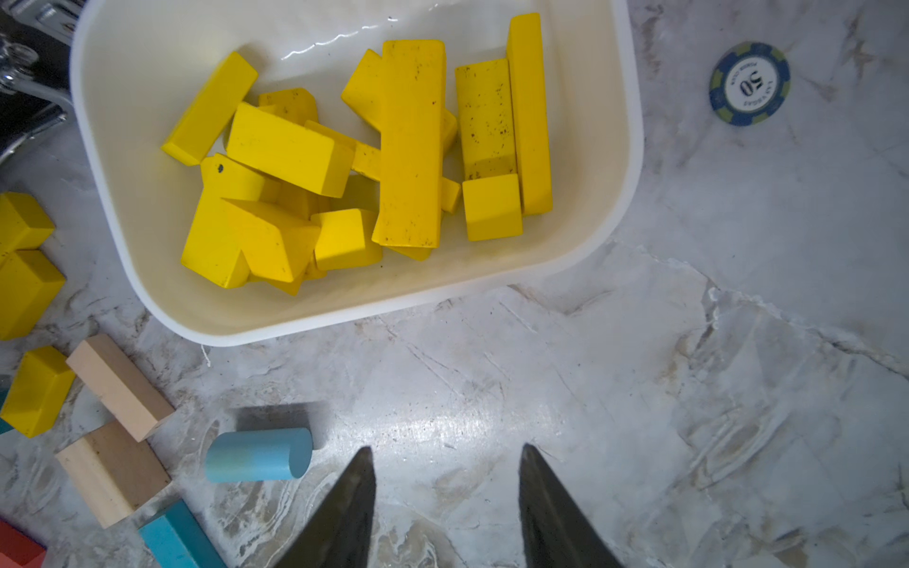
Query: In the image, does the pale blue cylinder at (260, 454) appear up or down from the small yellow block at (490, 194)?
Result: down
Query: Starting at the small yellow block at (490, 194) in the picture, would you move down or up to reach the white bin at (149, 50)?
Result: up
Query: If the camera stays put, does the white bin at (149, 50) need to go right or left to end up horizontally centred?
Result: right
